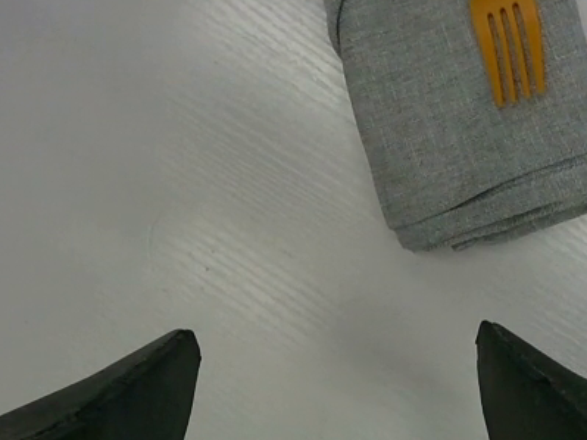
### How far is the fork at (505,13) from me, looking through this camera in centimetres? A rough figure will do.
around 21 centimeters

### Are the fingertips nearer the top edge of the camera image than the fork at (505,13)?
no

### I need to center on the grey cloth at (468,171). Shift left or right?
right

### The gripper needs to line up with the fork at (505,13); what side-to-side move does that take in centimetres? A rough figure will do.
right 6 centimeters

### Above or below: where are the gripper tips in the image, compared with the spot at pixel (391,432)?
above

